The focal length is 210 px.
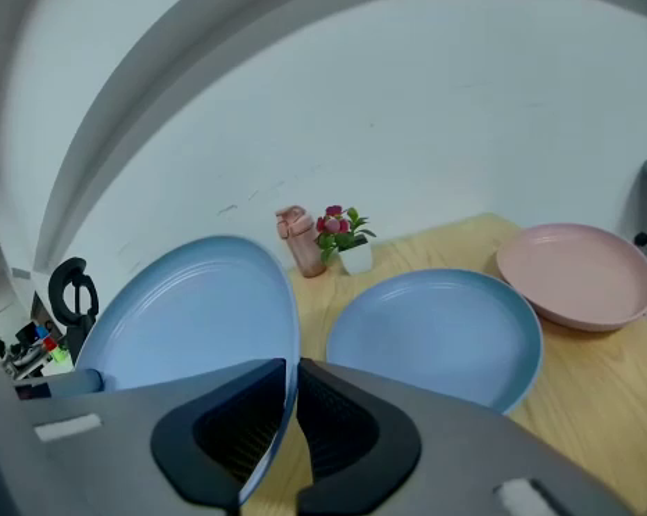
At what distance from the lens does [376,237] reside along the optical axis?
554 millimetres

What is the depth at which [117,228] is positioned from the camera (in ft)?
2.188

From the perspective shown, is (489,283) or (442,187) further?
(442,187)

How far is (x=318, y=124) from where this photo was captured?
1.494ft

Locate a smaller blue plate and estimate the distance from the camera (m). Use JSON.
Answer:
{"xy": [440, 328], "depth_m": 0.249}

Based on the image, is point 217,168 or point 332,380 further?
point 217,168

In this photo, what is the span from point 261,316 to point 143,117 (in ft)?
2.691

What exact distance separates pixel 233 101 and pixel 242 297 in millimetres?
558

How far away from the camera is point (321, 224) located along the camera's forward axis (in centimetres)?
41.6

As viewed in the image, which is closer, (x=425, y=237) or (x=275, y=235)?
(x=425, y=237)

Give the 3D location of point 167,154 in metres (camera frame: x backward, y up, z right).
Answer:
(-0.518, 0.337, -0.491)

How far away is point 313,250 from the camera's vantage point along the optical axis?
493 millimetres

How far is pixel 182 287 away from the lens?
0.180 m

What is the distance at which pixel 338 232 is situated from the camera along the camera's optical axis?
408mm

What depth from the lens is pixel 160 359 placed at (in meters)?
0.145

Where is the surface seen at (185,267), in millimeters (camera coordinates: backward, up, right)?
(-185, -9, -140)

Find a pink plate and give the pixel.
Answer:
(578, 273)

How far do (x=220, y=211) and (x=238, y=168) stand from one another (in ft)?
0.479

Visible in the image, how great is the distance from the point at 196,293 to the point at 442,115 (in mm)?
594
